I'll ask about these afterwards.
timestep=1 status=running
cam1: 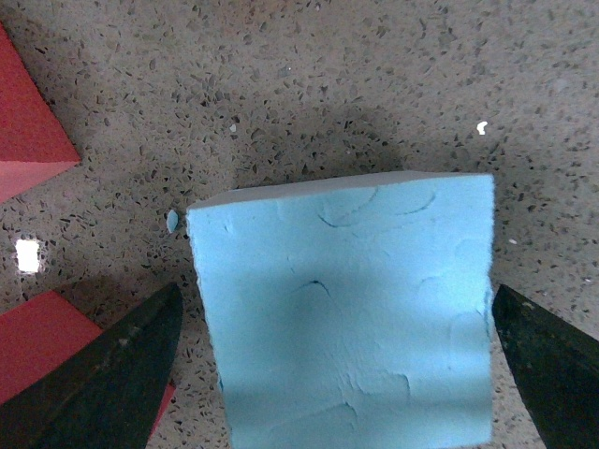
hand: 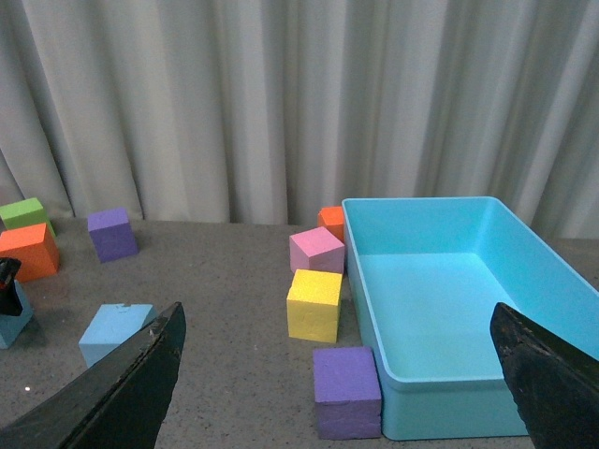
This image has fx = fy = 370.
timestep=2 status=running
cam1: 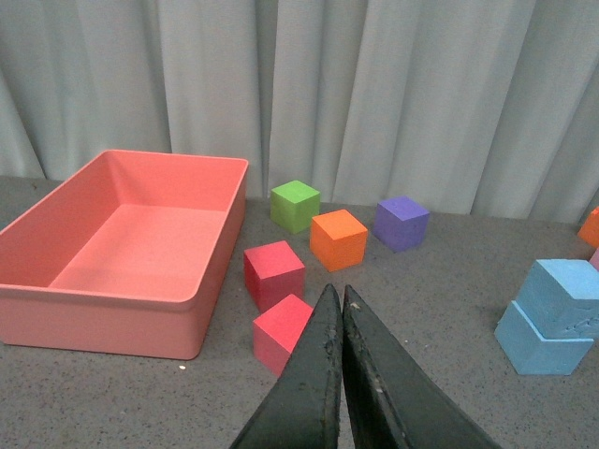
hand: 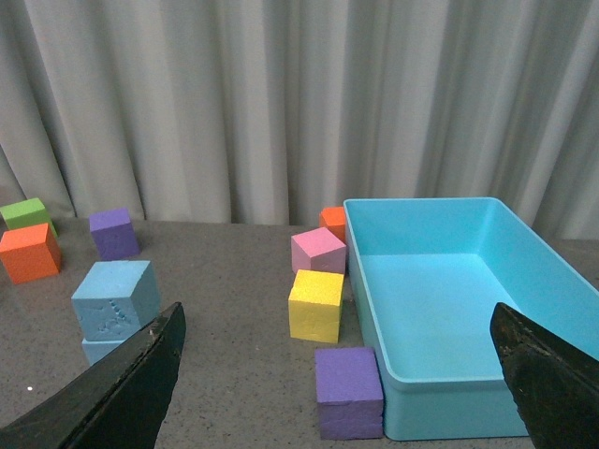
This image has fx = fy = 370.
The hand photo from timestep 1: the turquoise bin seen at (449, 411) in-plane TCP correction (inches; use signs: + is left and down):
(-4.7, 8.8)
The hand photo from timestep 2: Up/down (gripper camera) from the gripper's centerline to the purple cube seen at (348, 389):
down
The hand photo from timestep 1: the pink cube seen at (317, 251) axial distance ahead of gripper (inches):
13.9
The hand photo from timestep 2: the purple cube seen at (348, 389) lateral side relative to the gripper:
right
